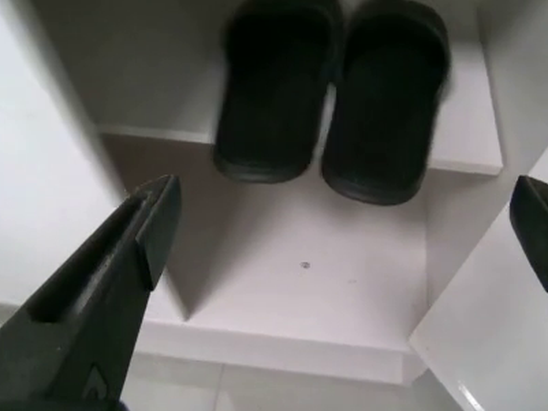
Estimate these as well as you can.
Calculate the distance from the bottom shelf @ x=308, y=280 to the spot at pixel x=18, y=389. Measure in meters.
0.405

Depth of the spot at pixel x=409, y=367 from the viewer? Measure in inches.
19.6

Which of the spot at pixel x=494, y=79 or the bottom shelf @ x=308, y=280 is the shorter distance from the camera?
spot at pixel x=494, y=79

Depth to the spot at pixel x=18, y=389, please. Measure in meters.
0.067

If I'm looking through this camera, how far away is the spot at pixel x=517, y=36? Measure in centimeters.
28.1

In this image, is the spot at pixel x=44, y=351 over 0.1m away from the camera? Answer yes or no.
No

